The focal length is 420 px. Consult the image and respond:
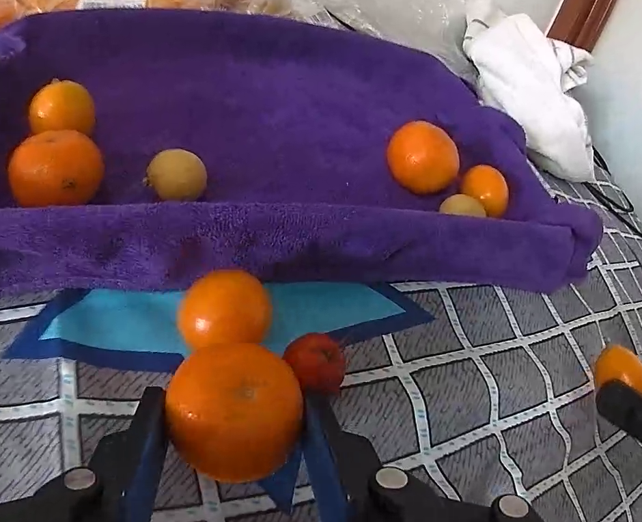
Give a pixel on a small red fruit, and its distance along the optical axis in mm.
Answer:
[314, 362], 140 mm

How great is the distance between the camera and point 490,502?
5.66 inches

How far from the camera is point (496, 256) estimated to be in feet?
0.683

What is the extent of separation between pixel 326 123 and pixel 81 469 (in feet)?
0.777

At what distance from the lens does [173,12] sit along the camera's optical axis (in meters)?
0.246

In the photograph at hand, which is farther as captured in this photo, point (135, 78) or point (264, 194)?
point (135, 78)

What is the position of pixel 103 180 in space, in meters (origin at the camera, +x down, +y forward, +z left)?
(-0.039, 0.171, 0.097)

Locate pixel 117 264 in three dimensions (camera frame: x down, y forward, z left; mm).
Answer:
(0, 136, 72)

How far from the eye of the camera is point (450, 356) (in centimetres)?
18.3

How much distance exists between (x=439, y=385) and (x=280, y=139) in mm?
154

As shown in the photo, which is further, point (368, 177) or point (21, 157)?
point (368, 177)

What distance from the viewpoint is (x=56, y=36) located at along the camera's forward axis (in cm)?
20.9

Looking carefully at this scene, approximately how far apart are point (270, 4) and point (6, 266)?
0.961 feet

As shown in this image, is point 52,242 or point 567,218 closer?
point 52,242

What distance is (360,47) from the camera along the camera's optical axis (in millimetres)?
310

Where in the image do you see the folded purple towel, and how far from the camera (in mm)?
(241,236), 148 mm

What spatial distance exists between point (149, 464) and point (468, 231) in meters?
0.166

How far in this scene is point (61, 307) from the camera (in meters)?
0.133

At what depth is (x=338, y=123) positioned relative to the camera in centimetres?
26.2

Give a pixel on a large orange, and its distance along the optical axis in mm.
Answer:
(234,410), 97 mm
